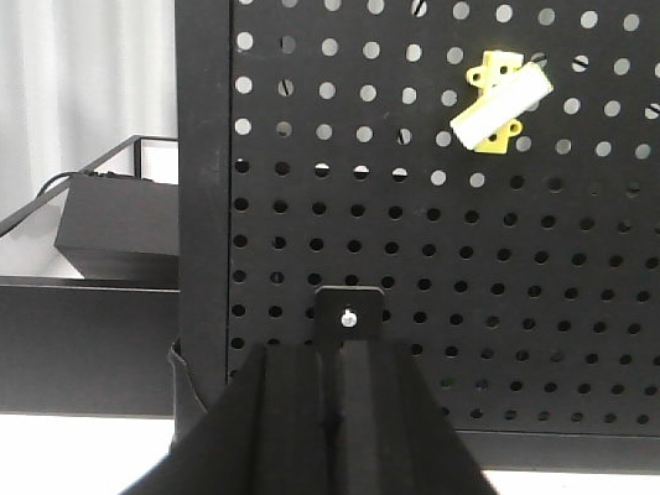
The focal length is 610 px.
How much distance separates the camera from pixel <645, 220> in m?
About 0.251 m
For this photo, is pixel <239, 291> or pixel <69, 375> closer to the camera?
Pixel <239, 291>
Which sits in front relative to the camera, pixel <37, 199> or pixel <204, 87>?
Pixel <204, 87>
